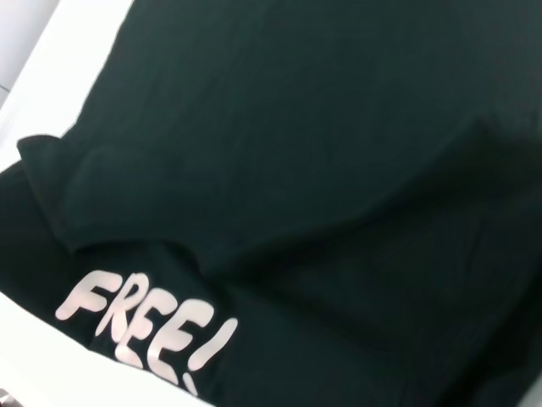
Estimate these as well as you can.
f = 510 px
### The surface at x=235, y=120 or the surface at x=49, y=104, farther from camera?
1) the surface at x=49, y=104
2) the surface at x=235, y=120
1) the surface at x=49, y=104

### Estimate the camera's range to the surface at x=256, y=143.
1) 0.386 m
2) 1.715 m
3) 3.611 m
4) 0.814 m
1) 0.386 m

### Depth to the surface at x=41, y=378, please.
1) 0.411 m
2) 1.655 m
3) 3.319 m
4) 0.825 m
1) 0.411 m

### what is distance of the surface at x=195, y=129 to the camera
1) 0.642 m
2) 0.436 m
2) 0.436 m

### Report the depth value at the surface at x=252, y=19.
1) 0.641 m
2) 0.450 m
2) 0.450 m

### From the camera, how far is the surface at x=230, y=131?
1) 0.268 m
2) 0.618 m
3) 0.407 m
4) 0.176 m
3) 0.407 m

### What's the straight distance from the surface at x=41, y=378 over to the surface at x=256, y=143?
1) 0.252 m
2) 0.130 m
1) 0.252 m

### How far would I have to move to get from the surface at x=235, y=120 to the surface at x=49, y=104 in a straight line?
1) 0.206 m
2) 0.053 m
3) 0.408 m
4) 0.104 m
3) 0.408 m

